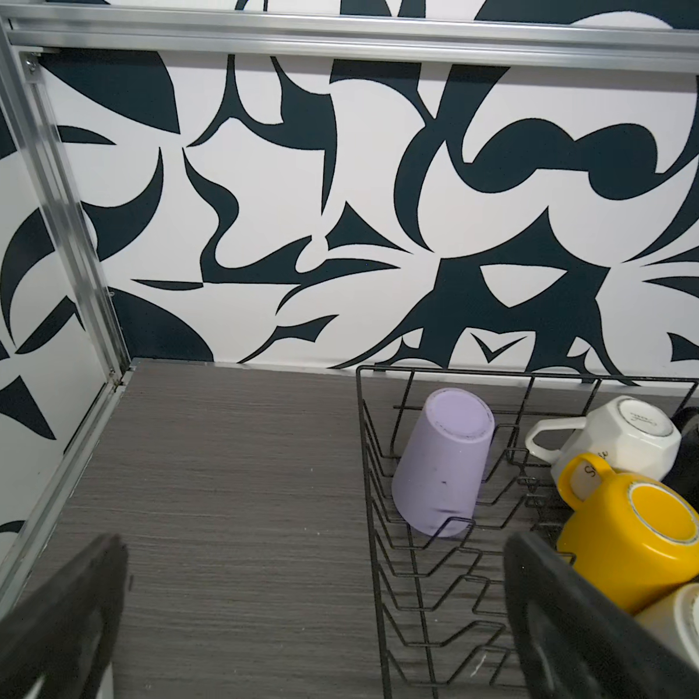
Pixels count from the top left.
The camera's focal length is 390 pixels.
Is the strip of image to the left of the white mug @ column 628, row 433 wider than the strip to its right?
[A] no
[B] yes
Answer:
B
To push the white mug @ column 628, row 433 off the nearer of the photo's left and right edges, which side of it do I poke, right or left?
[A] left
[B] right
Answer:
A
